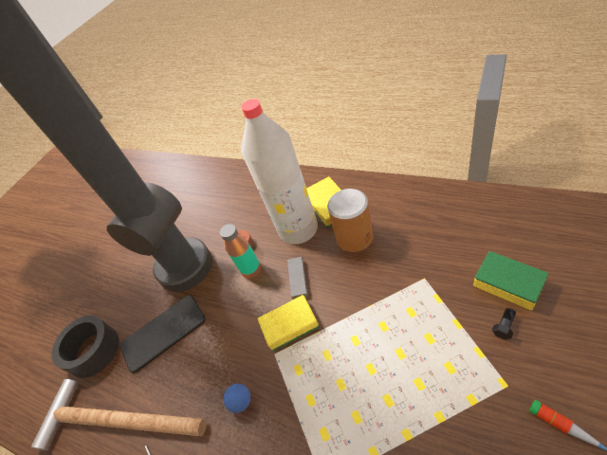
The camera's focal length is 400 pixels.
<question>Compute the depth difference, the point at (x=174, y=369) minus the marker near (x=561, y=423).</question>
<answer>19.6 centimetres</answer>
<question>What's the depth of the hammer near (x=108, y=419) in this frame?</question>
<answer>65.1 centimetres</answer>
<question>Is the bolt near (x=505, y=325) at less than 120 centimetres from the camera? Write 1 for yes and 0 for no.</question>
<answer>1</answer>
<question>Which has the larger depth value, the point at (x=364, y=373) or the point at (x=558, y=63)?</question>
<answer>The point at (x=558, y=63)</answer>
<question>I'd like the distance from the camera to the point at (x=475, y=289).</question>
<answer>67.3 centimetres</answer>
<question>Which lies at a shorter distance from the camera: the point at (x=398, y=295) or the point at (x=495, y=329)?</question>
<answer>The point at (x=495, y=329)</answer>
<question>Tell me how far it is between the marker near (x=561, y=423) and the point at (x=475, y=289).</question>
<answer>22.2 centimetres</answer>
